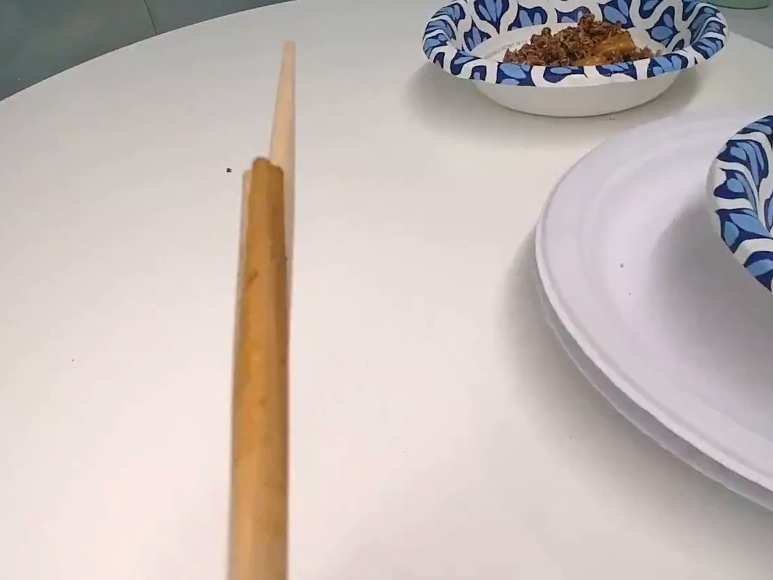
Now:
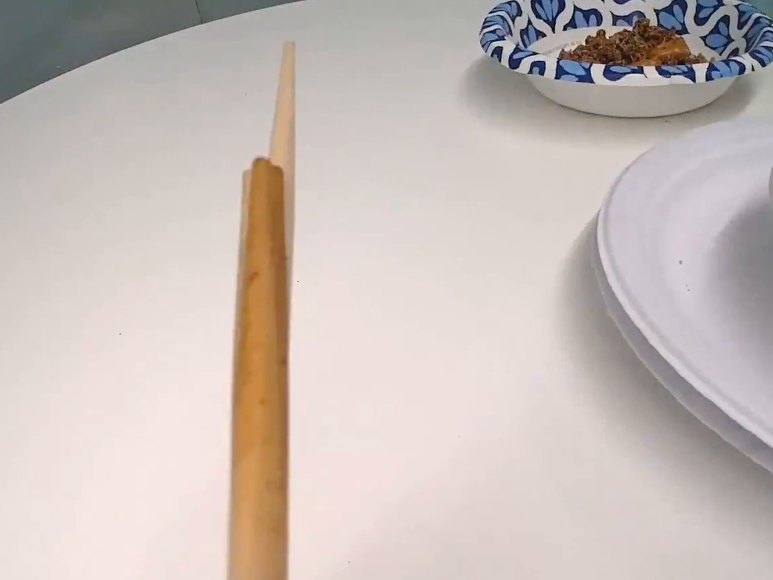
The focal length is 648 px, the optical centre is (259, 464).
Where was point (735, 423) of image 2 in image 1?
[672, 431]
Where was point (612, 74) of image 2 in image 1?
[552, 76]
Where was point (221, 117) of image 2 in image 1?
[173, 133]
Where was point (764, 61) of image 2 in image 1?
[708, 53]
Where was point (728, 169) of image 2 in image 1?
[670, 167]
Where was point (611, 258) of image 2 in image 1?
[548, 267]
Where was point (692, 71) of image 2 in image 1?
[633, 68]
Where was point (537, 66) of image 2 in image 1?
[478, 71]
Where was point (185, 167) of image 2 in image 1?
[138, 186]
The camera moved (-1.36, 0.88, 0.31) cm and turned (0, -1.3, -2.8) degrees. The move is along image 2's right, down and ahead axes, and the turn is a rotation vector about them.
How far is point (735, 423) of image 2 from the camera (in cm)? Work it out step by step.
In image 1: (672, 431)
Lens distortion: too large to triangulate
Depth ~ 18.3 cm
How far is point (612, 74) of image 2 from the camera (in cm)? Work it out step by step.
In image 1: (552, 76)
Lens distortion: too large to triangulate
Depth ~ 30.5 cm
